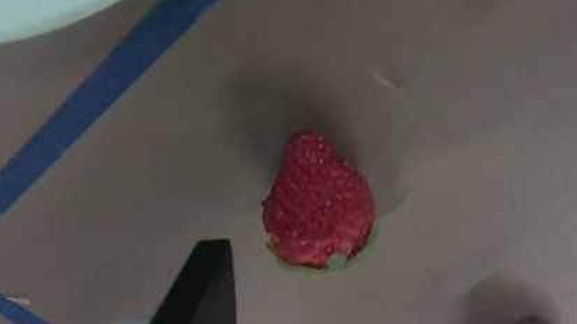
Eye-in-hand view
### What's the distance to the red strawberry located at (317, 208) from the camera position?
around 6.7 inches

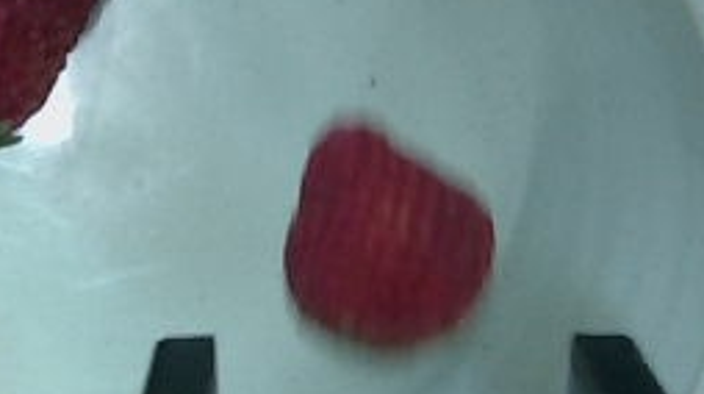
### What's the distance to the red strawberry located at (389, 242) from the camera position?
around 8.4 inches

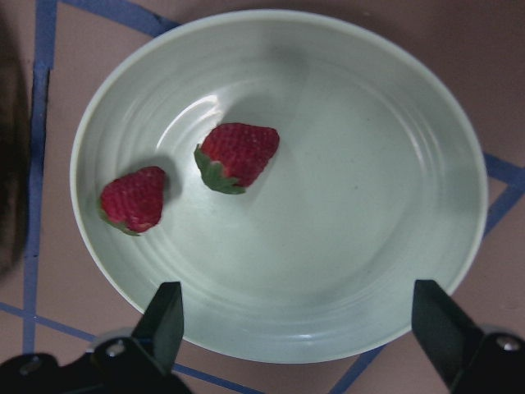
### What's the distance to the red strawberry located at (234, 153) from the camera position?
around 6.4 inches

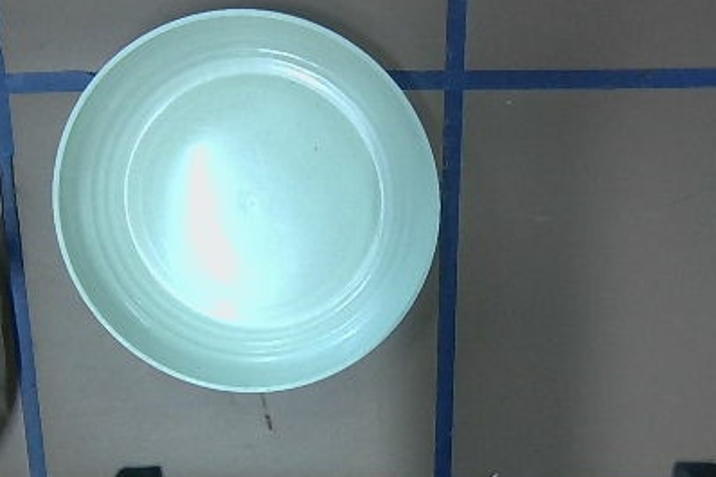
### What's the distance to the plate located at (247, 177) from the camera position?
around 17.6 inches

